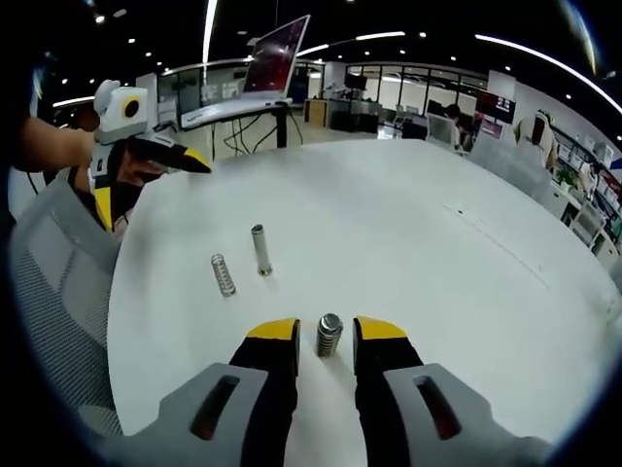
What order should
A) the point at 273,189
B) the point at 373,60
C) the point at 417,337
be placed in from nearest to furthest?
the point at 417,337 → the point at 273,189 → the point at 373,60

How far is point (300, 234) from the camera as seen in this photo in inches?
10.87

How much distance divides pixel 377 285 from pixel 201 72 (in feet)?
20.483

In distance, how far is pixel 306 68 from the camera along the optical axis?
4.750 m

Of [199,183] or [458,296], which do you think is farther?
[199,183]

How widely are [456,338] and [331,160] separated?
0.497 meters

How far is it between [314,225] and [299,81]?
247.40 inches

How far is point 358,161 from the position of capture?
53.5 centimetres

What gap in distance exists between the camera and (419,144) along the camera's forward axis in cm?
86.7

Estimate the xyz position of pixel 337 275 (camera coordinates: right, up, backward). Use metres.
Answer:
(0.020, -0.051, -0.222)

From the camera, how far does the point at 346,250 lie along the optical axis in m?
0.256

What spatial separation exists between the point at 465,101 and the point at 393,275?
19.188ft

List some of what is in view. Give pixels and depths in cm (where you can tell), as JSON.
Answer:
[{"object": "grey mesh chair", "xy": [58, 293]}, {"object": "sprung pin", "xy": [329, 336], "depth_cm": 11.9}]

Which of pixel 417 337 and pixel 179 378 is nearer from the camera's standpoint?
pixel 179 378

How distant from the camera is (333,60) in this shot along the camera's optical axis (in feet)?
16.013

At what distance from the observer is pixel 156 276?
19.4 cm

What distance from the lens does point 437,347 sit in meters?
0.149

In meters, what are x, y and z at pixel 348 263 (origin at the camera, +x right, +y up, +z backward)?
(0.034, -0.040, -0.238)
